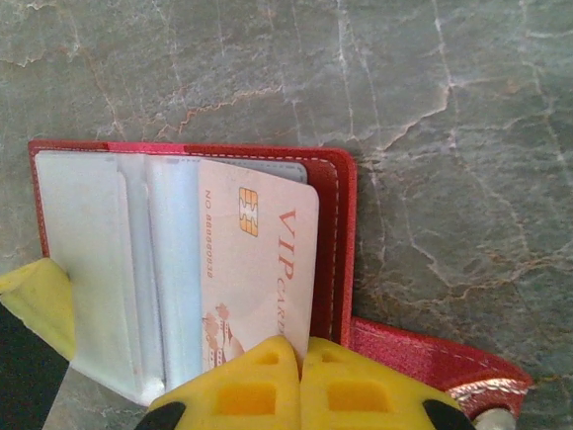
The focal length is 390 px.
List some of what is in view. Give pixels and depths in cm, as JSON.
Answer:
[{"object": "pink card", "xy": [264, 264], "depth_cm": 9.3}]

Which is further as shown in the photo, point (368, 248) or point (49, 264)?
point (49, 264)

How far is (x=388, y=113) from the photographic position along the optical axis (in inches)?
3.30

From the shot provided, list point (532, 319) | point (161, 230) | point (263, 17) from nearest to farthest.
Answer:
point (532, 319) < point (263, 17) < point (161, 230)

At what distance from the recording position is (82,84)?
15.2 centimetres

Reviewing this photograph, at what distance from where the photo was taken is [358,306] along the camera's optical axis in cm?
9.7

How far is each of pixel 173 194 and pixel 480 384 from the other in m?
0.091

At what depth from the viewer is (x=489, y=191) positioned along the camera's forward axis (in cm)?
7.5

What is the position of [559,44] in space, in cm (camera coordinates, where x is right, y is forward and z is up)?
(4.7, 6.4, 2.9)

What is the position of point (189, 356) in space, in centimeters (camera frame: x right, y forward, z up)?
(-3.1, 12.6, -4.6)

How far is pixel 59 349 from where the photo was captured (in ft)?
0.467

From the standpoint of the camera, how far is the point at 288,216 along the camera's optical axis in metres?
0.084

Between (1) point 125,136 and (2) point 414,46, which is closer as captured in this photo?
(2) point 414,46

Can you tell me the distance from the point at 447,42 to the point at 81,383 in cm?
22.1

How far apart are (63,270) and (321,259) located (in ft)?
0.400

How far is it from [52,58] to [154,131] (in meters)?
0.071

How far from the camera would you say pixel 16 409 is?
128mm

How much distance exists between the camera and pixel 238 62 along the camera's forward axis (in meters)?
0.106
